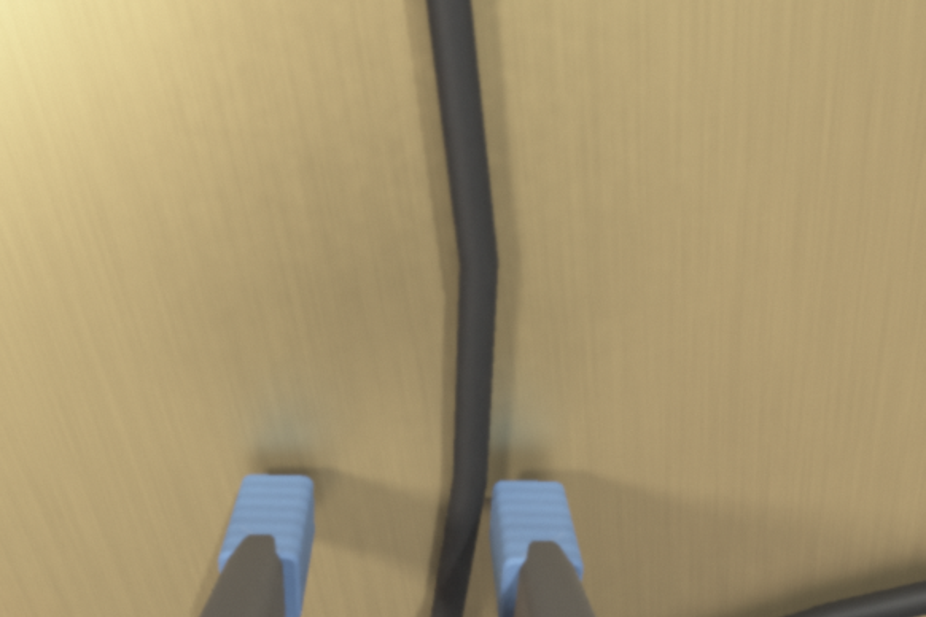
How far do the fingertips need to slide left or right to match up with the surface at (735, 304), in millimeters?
Roughly 44 millimeters right for the surface at (735, 304).
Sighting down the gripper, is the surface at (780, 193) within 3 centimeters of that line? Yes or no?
no
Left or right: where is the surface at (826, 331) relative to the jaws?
Right.
